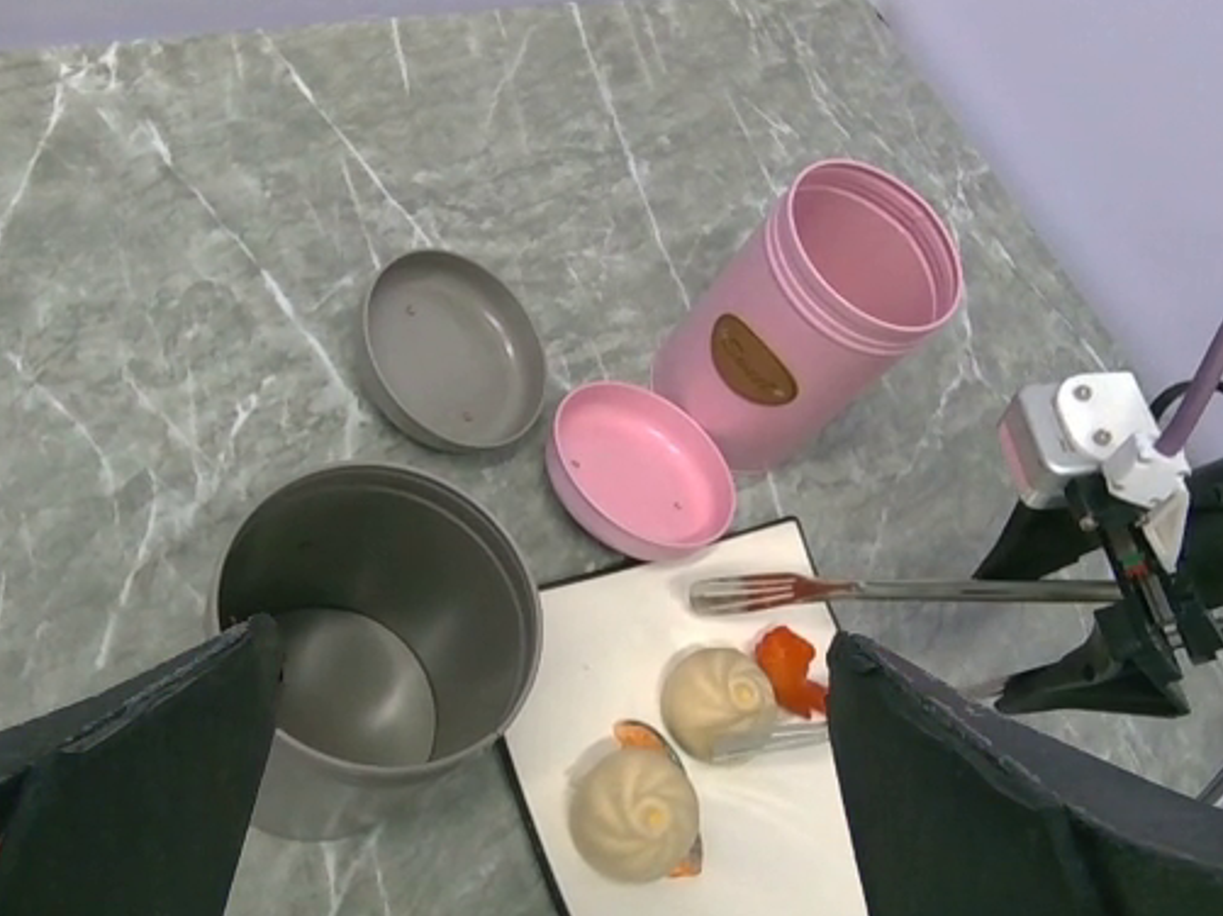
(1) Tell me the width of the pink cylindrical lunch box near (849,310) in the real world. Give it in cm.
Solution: 9.6 centimeters
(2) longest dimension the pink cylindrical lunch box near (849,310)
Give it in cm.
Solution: 16.6 centimeters
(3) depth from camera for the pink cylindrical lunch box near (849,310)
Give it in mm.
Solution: 447 millimeters
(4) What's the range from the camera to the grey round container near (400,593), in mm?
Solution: 407 millimeters
